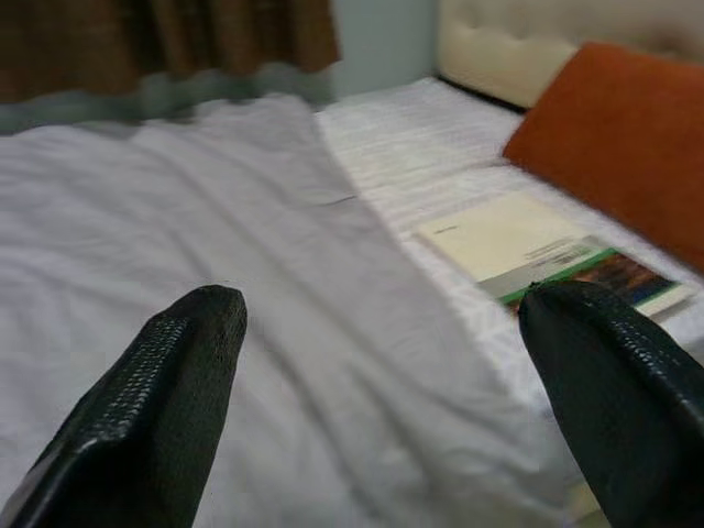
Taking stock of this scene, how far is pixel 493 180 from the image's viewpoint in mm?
761

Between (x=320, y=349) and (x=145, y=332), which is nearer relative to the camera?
(x=145, y=332)

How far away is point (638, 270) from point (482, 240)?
19.4 cm

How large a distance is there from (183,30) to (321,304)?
28.68 inches

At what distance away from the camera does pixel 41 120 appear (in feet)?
3.11

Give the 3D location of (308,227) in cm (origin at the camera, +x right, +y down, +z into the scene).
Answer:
(-6.5, -5.1, 61.3)

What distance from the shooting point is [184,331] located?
74 millimetres

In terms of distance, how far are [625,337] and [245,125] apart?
3.174ft

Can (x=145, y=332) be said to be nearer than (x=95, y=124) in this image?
Yes

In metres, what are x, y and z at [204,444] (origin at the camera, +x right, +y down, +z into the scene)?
(-0.026, 0.031, 0.076)

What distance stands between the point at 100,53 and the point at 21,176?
274 mm

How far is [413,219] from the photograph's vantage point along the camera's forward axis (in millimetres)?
681

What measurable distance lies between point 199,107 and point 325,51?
12.47 inches

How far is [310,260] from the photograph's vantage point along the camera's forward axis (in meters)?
0.56

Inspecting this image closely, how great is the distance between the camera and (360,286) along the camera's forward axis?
1.748 ft

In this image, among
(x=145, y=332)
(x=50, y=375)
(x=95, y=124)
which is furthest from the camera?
(x=95, y=124)

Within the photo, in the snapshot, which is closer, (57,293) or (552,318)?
(552,318)

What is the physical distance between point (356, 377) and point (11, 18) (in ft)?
3.17

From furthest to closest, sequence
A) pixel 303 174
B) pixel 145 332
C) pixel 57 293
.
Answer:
pixel 303 174
pixel 57 293
pixel 145 332

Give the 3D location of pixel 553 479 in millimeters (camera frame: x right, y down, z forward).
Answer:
(174, 189, 389)

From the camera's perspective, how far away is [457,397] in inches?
16.70

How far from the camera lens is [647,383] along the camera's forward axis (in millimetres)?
64

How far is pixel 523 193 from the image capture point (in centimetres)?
72.0
